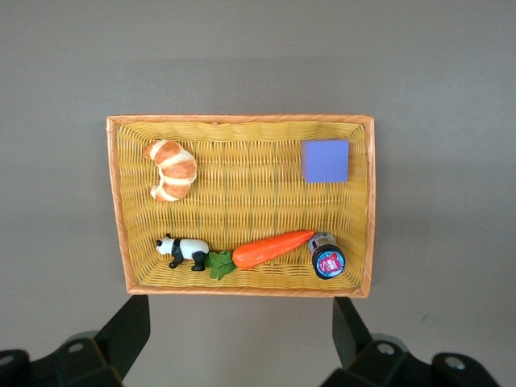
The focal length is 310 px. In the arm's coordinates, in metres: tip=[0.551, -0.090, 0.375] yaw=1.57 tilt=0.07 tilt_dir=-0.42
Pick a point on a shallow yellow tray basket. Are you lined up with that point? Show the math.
Shallow yellow tray basket: at (242, 121)
Going straight down, the gripper lands at: (260, 200)
Offset right in the picture ≈ -0.023 m
Offset up in the picture ≈ 0.128 m
Picture right, in the arm's axes = (cos(yaw), sin(yaw)) = (cos(1.57), sin(1.57)) = (0.001, 1.000)
Picture up, in the arm's axes = (-sin(yaw), cos(yaw)) = (-1.000, 0.001)
Move = offset right × picture right + offset up × picture up = -0.023 × (0.001, 1.000) + 0.128 × (-1.000, 0.001) = (-0.128, -0.023) m
Target = tip + move = (0.551, -0.090) + (-0.128, -0.023) = (0.423, -0.113) m
Length of the move = √((-0.128)² + (-0.023)²) = 0.130 m
Lined up (within 0.02 m)? 0.130 ≥ 0.02, so no
